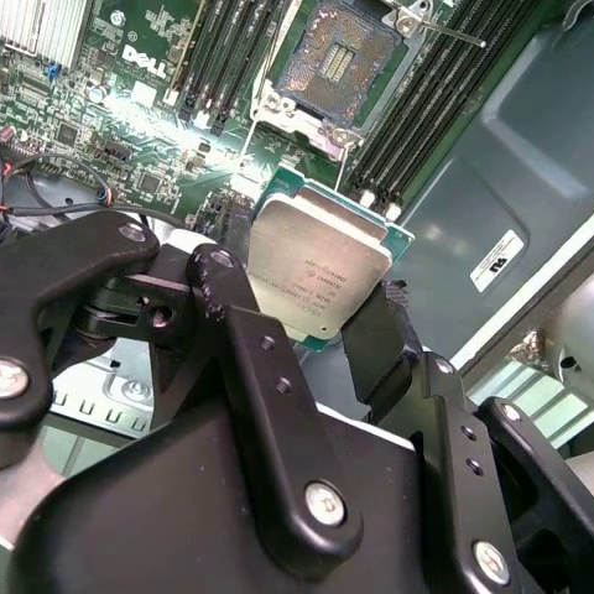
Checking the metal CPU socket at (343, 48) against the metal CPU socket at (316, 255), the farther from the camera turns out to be the metal CPU socket at (343, 48).
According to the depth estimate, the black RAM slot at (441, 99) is 292 millimetres from the camera.
